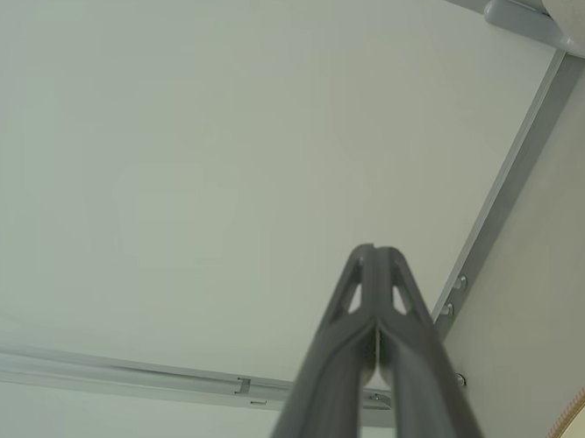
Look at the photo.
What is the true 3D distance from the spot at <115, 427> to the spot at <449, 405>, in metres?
1.016
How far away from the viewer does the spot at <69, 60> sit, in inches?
30.7
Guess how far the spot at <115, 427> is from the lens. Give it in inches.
36.2
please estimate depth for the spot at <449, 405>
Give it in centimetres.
6.3
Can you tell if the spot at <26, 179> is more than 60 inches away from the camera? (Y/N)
N.
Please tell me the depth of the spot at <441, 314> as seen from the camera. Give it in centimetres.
102.5
